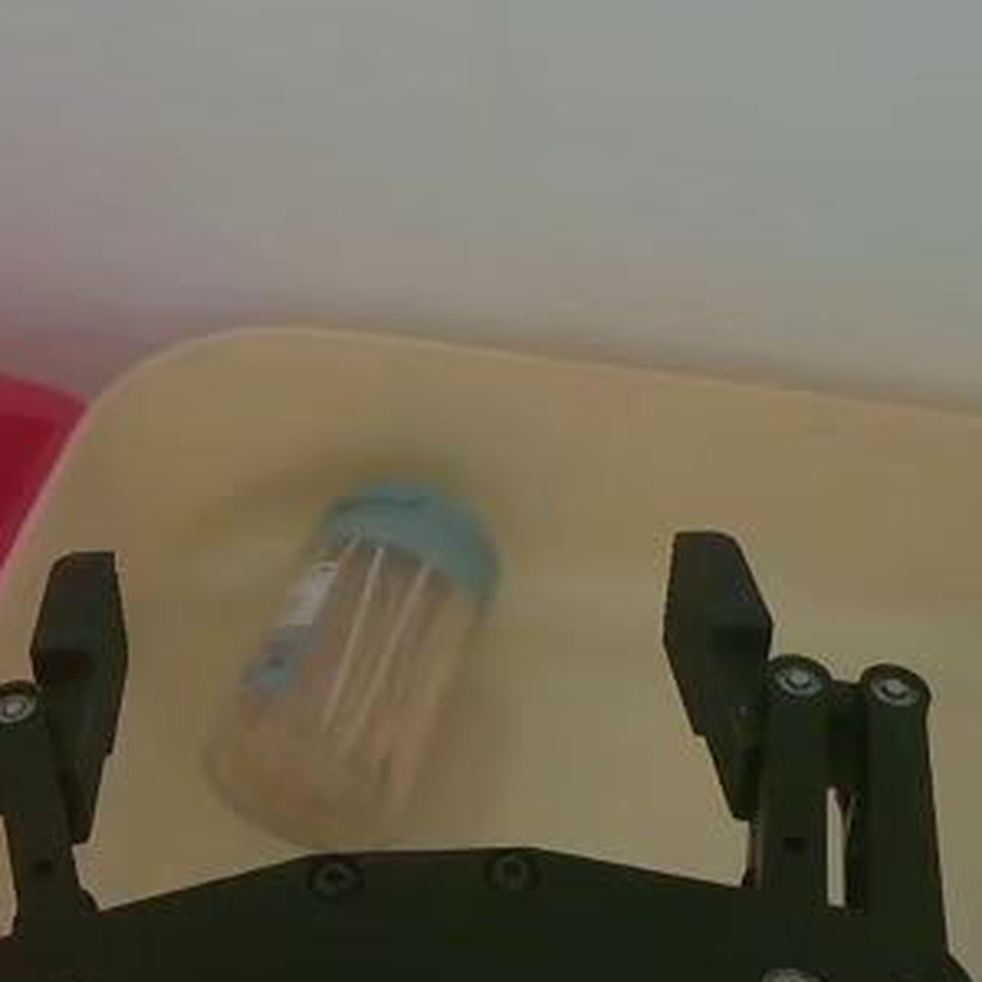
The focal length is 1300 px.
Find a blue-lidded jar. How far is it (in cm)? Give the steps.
Position in the image: (320, 750)
Endpoints: (283, 836), (432, 489)
Size in the image = sqrt((432 - 283)**2 + (836 - 489)**2) = 378 px
True size ~ 9.7 cm
Depth = focal length * true size / size in the image = 1300 * 9.7 / 378 = 33.4 cm
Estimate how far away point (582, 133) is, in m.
0.299
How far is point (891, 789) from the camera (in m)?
0.140
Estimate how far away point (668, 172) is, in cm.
30.0
